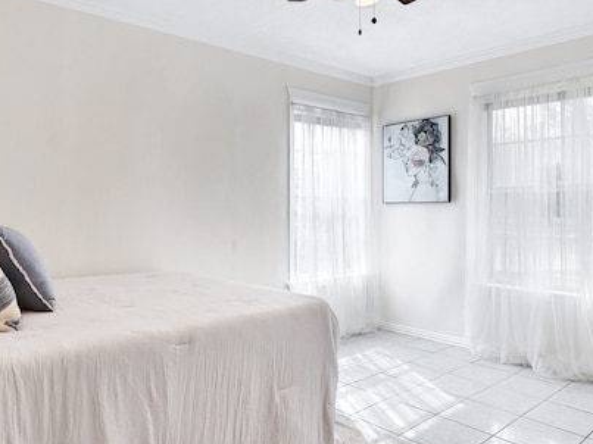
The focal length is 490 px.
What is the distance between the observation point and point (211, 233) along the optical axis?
3.74 metres

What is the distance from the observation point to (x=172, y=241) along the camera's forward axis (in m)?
3.54

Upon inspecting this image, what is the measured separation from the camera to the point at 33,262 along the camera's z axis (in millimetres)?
2128

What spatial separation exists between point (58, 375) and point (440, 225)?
3581 mm

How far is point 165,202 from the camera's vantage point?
137 inches

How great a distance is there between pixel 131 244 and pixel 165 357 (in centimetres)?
175

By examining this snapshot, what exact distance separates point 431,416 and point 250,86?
108 inches

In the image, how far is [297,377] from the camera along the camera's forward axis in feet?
6.84

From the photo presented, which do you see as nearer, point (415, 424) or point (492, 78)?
point (415, 424)

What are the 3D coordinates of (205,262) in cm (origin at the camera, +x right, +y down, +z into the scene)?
(-68, 30, 372)

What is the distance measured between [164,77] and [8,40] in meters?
0.95

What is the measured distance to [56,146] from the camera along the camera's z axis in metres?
3.03

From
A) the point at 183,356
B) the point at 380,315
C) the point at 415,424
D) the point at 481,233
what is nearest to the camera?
the point at 183,356

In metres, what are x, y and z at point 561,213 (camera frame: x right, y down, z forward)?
(1.97, -0.06, 3.57)

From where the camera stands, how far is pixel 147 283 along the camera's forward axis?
9.31ft

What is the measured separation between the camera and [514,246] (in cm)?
387

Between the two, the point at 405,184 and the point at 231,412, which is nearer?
the point at 231,412

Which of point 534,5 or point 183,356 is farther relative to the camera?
point 534,5

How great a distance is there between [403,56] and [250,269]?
2.25 meters

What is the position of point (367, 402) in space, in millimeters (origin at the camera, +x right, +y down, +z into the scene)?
(449, 1134, 3114)

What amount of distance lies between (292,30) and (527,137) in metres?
1.99

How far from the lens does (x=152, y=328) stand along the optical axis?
1780 millimetres

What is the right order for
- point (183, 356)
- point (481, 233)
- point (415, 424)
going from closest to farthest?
point (183, 356)
point (415, 424)
point (481, 233)
